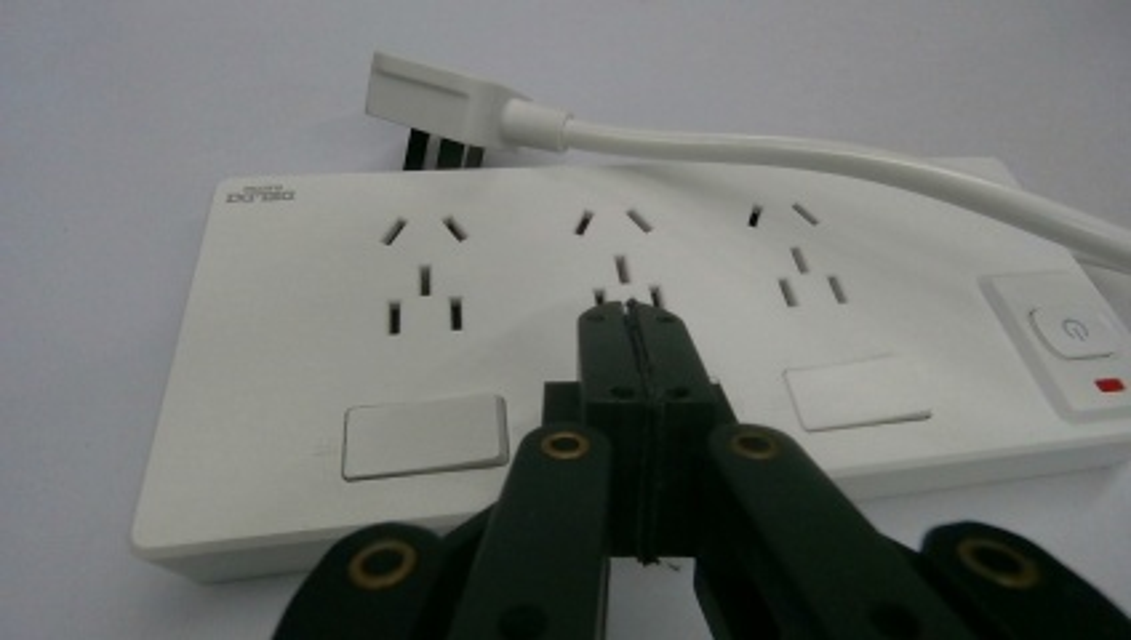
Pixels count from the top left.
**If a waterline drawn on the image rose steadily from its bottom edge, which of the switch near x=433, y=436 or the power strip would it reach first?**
The switch.

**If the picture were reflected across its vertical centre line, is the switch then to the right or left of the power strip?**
Right.

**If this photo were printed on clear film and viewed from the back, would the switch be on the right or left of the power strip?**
Right.

